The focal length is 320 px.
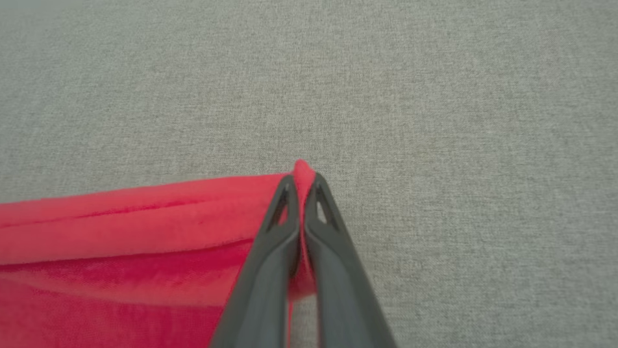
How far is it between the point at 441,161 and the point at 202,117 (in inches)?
5.81

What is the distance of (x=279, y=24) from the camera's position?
0.24 metres

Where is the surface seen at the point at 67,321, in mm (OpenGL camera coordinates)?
(-125, -77, -159)

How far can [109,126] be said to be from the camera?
212mm

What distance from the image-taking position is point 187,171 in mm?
191

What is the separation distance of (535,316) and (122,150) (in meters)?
0.24

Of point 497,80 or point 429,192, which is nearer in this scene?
point 429,192

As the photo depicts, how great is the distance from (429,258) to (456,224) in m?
0.02

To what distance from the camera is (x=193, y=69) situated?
0.23 m

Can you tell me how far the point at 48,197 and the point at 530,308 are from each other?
0.27 meters

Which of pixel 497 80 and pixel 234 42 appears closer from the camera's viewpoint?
pixel 497 80

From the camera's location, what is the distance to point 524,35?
21.1cm

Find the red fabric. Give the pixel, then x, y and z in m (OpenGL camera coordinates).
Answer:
[70, 289], at (-0.125, -0.061, -0.162)

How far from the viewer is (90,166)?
0.655ft

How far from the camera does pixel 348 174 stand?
0.590ft

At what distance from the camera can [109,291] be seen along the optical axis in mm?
157

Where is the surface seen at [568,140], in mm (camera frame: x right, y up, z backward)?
(140, 18, -177)

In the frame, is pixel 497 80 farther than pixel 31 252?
Yes
